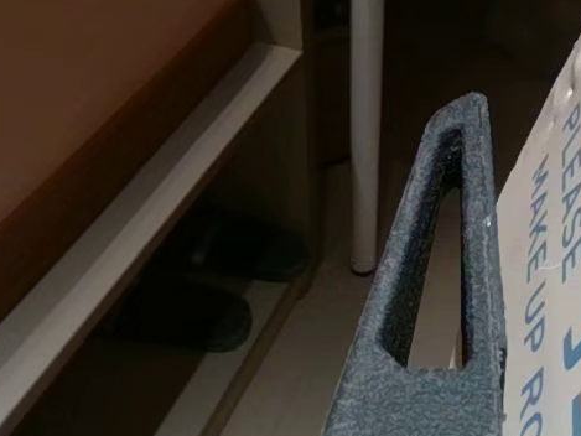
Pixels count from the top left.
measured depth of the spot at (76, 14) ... 0.851 m
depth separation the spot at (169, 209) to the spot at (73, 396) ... 0.273 m
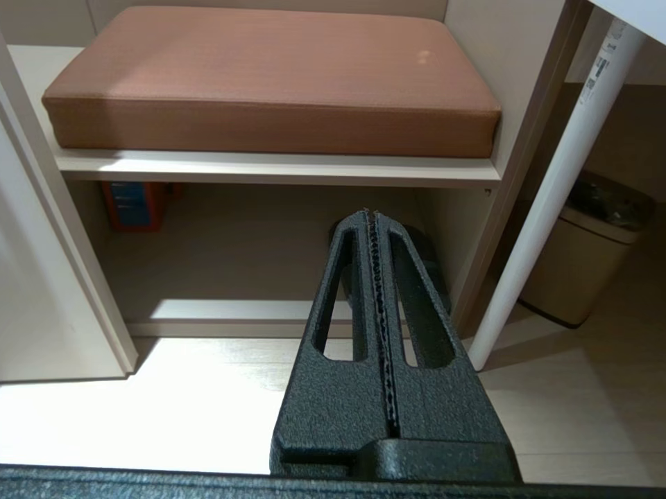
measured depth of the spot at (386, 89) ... 0.693 m
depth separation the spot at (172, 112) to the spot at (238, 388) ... 0.211 m
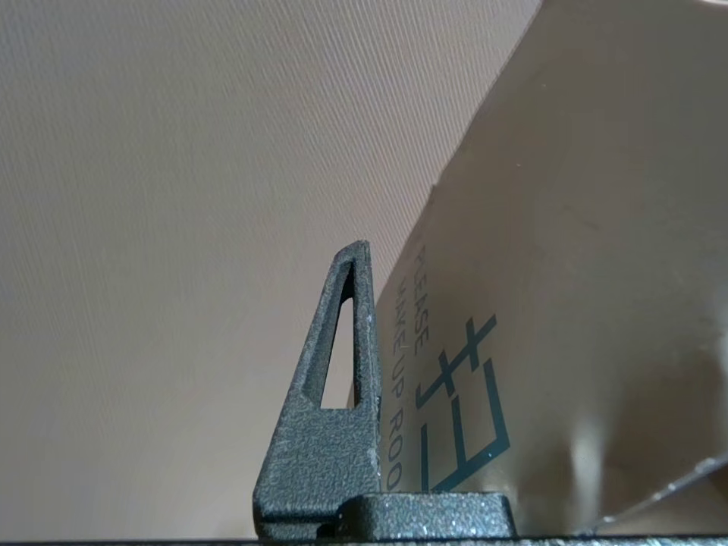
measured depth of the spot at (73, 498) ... 0.285 m
